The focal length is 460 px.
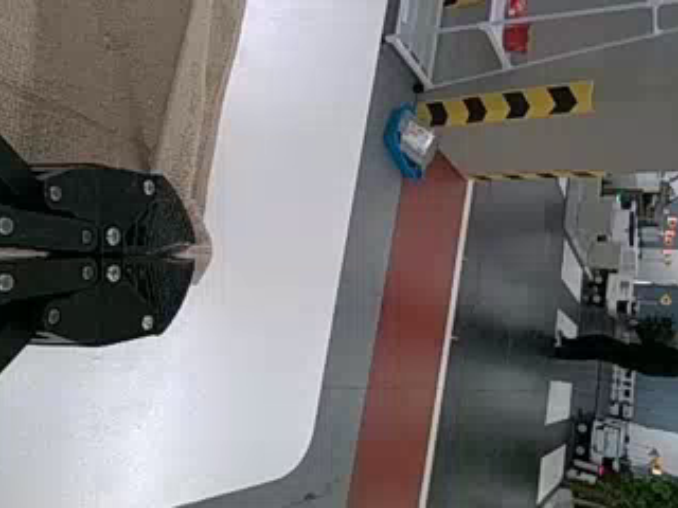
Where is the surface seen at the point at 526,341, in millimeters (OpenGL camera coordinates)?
(1900, -891, -4616)

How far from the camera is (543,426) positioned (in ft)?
18.23

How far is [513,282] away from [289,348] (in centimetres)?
404.4

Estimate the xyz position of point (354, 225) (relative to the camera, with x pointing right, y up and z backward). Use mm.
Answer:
(67, 119, -1925)

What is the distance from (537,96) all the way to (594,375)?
9.41m

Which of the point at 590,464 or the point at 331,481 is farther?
the point at 590,464

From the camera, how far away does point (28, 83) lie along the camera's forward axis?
0.22 m

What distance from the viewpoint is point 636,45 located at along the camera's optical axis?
175.8 cm

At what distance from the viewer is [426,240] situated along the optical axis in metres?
2.54

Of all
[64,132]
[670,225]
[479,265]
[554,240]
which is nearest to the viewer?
[64,132]

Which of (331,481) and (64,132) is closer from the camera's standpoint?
(64,132)

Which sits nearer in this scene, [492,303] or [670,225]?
[492,303]

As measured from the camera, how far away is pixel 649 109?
180.6 centimetres

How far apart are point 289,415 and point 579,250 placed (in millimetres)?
7565

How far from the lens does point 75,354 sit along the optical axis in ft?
0.84

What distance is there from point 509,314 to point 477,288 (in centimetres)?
92.3

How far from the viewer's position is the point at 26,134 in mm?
219

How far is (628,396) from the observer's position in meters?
11.16

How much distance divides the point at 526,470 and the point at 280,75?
554.7 cm

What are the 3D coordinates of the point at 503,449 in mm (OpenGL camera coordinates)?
(1480, -1768, -4104)

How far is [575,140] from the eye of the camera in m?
2.16

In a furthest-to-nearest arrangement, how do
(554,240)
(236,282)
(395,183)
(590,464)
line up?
(590,464)
(554,240)
(395,183)
(236,282)

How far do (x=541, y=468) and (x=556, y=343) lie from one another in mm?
1549
